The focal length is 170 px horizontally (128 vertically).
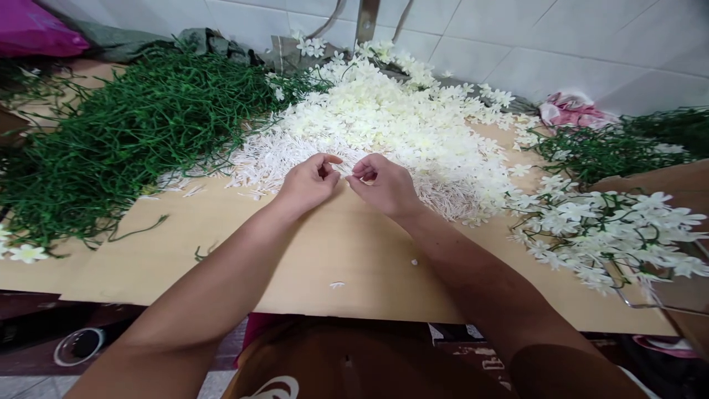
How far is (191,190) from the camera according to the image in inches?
10.27

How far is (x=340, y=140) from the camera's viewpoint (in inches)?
12.07

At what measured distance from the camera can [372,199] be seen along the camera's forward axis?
20.6cm

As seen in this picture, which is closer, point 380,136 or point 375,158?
point 375,158

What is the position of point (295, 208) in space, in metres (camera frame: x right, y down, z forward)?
(-0.062, 0.013, 0.201)

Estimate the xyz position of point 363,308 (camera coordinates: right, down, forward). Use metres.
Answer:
(0.018, 0.178, 0.217)

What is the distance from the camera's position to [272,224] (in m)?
0.191

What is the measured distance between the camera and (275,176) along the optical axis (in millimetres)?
281

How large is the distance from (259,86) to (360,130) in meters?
0.228

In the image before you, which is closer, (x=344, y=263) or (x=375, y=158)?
(x=375, y=158)

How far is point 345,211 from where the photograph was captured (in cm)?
27.7

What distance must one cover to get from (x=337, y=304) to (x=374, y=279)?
6.0 centimetres

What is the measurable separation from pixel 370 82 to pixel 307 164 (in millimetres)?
269

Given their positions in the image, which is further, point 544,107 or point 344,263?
point 544,107

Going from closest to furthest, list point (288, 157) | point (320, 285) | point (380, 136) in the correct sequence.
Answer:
1. point (320, 285)
2. point (288, 157)
3. point (380, 136)

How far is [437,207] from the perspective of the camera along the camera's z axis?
11.46 inches

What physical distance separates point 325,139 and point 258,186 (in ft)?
0.504

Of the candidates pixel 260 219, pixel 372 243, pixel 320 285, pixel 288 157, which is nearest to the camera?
pixel 260 219

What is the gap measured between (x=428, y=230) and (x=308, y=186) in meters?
0.152

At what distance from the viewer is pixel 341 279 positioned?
0.230 metres

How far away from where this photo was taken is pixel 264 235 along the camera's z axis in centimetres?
18.8

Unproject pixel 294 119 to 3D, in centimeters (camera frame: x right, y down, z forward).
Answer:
(-9.4, -18.5, 30.3)

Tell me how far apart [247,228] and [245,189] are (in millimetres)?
117
